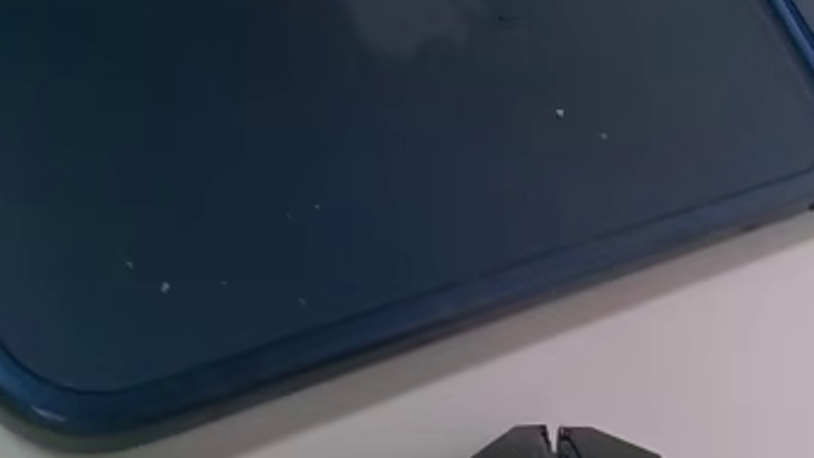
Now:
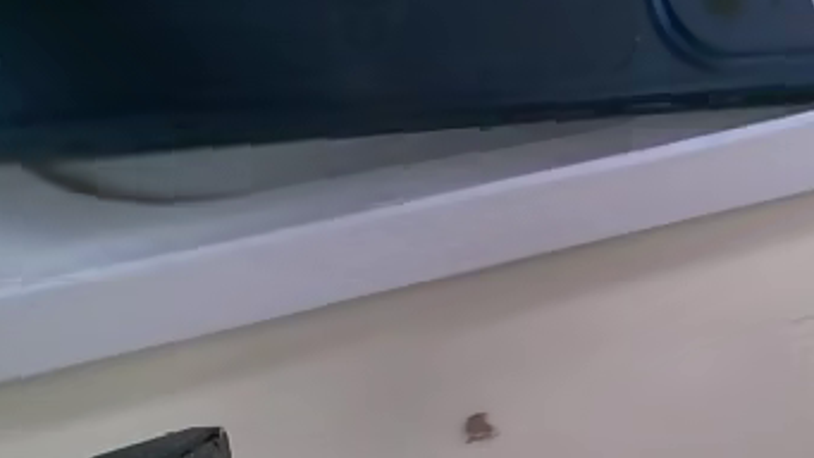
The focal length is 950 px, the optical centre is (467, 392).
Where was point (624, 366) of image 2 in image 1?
out of view
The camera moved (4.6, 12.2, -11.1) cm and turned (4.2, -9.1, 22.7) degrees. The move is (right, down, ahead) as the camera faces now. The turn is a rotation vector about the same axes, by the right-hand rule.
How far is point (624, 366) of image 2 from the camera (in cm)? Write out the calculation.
Match in image 1: out of view, so can't triangulate
Depth ≈ 16.3 cm
